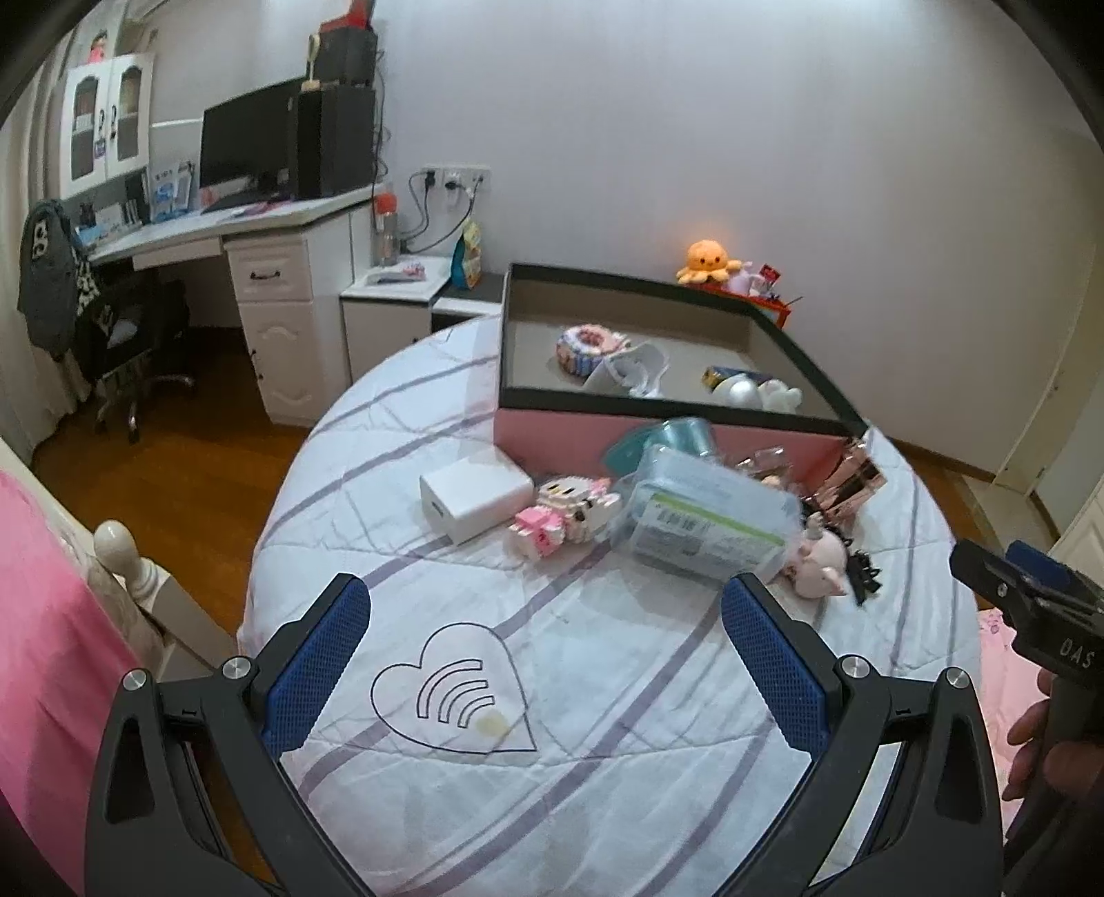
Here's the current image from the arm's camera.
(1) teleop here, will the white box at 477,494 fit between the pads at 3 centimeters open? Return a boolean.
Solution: False
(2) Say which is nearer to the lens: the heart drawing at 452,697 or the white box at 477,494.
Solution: The heart drawing
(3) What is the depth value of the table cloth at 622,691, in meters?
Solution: 0.162 meters
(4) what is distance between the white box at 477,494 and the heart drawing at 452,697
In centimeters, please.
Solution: 10.2 centimeters
